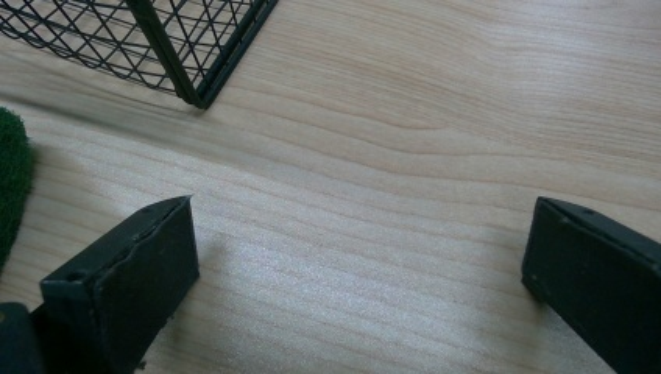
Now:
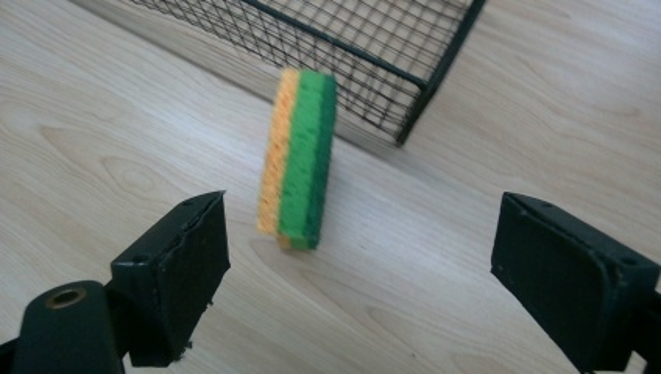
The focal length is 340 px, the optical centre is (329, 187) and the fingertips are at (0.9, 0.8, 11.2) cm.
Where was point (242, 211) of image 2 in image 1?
out of view
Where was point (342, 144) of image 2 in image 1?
[80, 129]
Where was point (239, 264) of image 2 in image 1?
out of view
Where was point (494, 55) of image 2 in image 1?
out of view
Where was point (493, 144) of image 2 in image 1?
[384, 80]
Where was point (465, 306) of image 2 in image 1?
out of view
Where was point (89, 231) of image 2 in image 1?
out of view
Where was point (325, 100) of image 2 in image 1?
out of view
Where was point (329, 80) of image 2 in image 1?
out of view
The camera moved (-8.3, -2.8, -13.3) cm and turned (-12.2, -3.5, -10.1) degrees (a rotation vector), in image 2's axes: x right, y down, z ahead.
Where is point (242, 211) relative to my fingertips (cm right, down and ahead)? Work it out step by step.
In image 1: out of view, so can't triangulate
Estimated depth ~ 23.3 cm
Right of the camera = (x - centre x) * depth / focal length = (242 - 329) * 23.3 / 340 = -6.0 cm
Down from the camera = (y - centre y) * depth / focal length = (211 - 187) * 23.3 / 340 = 1.6 cm
Offset = (right, down, depth) - fingertips = (-6.0, 1.6, 23.3) - (0.9, 0.8, 11.2) = (-6.9, 0.8, 12.1) cm
Would the fingertips close on that exact spot? no
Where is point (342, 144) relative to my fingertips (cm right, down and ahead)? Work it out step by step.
In image 1: (80, 129)
Lens distortion: small
Corrected for the turn = (80, 129) rotated by (12.2, 3.5, 10.1) degrees = (114, 11)
Shift in x = 114 - 342 = -228 px
Pixels from centre = 114 - 329 = -215 px
Depth = (focal length * move right - pixels from centre * move ahead) / shift = (340 * (-8.3) - (-215) * (-13.3)) / (-228) = (-2822 - 2859.5) / (-228) = -5681.5 / (-228) = 24.9 cm
Right of the camera = (x - centre x) * depth / focal length = (342 - 329) * 24.9 / 340 = 1.0 cm
Down from the camera = (y - centre y) * depth / focal length = (144 - 187) * 24.9 / 340 = -3.1 cm
Offset = (right, down, depth) - fingertips = (1.0, -3.1, 24.9) - (0.9, 0.8, 11.2) = (0.1, -3.9, 13.7) cm
Would the fingertips close on that exact spot? no
